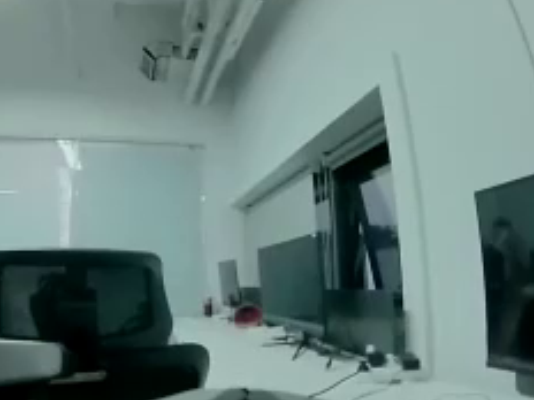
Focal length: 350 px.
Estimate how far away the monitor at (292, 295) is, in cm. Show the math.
True size ≈ 35.6 cm
Opposite edges: (288, 241), (295, 328)
Apparent size = √((295 − 288)² + (328 − 241)²) = 87 px
Depth = focal length × true size ÷ apparent size = 350 × 35.6 ÷ 87 = 143.2 cm
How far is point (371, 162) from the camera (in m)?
1.683
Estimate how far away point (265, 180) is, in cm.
241.5
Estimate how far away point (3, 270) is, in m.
0.469
